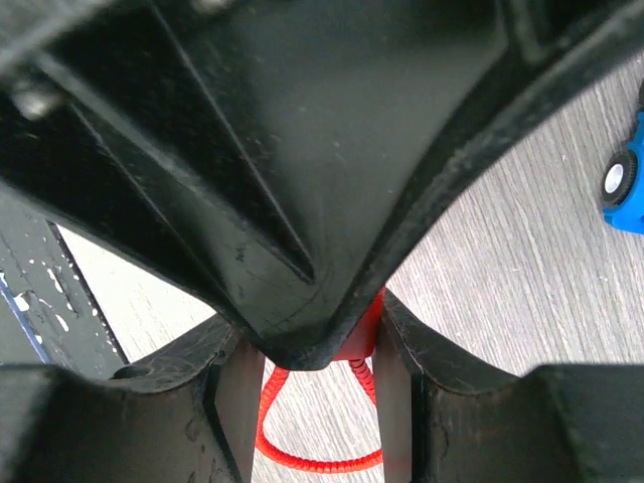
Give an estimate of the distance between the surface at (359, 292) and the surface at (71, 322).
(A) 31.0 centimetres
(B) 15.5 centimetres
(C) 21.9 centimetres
(A) 31.0 centimetres
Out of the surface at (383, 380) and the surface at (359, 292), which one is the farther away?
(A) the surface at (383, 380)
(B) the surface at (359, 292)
(A) the surface at (383, 380)
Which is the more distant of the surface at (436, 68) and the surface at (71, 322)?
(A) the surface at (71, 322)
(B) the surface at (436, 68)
(A) the surface at (71, 322)
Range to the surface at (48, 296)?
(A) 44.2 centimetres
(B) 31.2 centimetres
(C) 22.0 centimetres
(B) 31.2 centimetres
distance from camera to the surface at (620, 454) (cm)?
3.0 centimetres
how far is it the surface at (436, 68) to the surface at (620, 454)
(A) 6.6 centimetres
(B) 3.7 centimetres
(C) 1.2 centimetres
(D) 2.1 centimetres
(B) 3.7 centimetres
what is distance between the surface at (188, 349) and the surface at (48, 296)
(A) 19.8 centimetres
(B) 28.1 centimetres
(B) 28.1 centimetres
